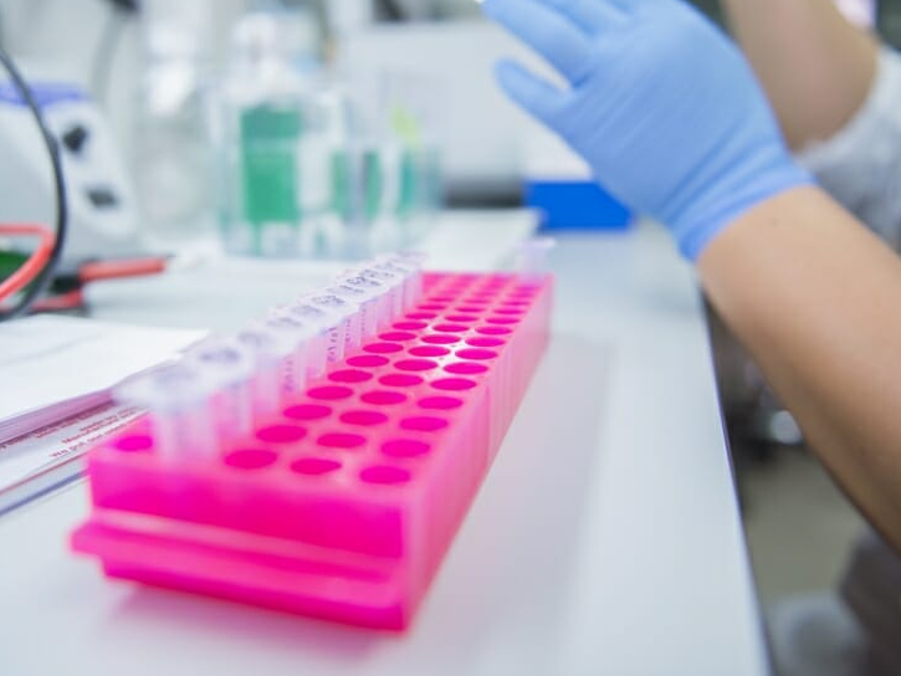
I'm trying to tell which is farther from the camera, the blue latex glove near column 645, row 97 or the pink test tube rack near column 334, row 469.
the blue latex glove
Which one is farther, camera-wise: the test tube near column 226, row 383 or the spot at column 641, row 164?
the spot at column 641, row 164
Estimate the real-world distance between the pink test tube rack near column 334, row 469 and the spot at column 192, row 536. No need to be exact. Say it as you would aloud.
four centimetres
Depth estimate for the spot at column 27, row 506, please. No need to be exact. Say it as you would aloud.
twenty-five centimetres
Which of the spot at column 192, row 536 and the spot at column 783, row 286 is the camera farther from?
the spot at column 783, row 286
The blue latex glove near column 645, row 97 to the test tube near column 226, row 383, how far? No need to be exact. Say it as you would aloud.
twenty-eight centimetres
